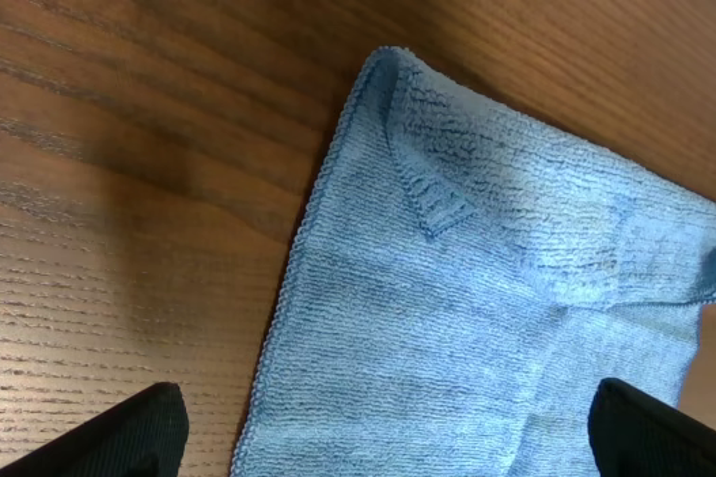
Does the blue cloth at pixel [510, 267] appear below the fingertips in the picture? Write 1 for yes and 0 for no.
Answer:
0
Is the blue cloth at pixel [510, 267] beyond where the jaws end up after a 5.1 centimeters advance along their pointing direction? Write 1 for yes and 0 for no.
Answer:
1
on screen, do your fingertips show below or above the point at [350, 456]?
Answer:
above
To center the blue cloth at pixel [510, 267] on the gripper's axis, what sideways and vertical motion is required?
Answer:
right by 6.3 centimeters / down by 3.0 centimeters
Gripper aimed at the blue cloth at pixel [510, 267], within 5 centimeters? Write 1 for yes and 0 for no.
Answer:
0
